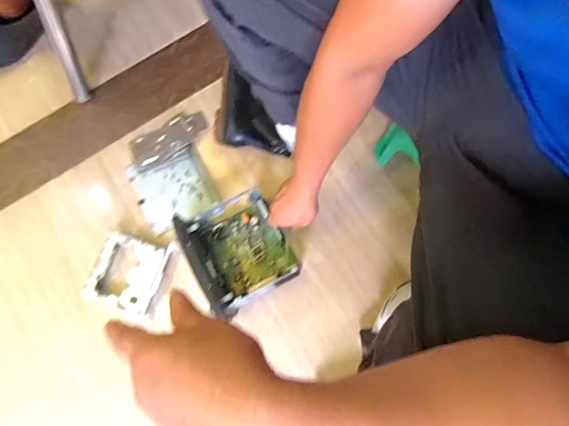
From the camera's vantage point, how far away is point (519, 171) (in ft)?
1.278

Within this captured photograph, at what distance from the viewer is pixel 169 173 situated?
0.851 metres

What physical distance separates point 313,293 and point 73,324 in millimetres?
501

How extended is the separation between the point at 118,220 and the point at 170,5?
0.623m

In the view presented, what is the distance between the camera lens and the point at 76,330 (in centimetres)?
79.1

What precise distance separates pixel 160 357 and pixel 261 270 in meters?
0.532

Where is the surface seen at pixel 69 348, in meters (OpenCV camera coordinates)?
(-0.430, 0.276, 0.774)

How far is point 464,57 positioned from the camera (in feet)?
1.277

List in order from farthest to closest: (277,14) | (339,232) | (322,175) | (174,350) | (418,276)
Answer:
(339,232)
(322,175)
(277,14)
(418,276)
(174,350)

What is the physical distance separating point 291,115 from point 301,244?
0.259 m

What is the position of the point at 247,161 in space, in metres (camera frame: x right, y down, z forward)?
(-0.081, -0.116, 0.850)

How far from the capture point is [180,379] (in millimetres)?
211

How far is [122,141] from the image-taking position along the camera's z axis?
88.0 cm

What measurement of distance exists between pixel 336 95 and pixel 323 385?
1.052 feet

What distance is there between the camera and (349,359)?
721 mm

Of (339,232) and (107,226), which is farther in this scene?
(107,226)

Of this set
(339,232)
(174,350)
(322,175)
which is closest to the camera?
(174,350)

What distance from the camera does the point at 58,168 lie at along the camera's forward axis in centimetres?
91.1

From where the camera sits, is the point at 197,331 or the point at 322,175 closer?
the point at 197,331

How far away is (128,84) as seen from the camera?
2.992 feet

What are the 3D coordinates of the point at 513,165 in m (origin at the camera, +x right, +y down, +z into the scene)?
(0.254, -0.052, 0.392)

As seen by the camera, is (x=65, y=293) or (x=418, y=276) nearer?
(x=418, y=276)

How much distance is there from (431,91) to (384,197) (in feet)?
1.261
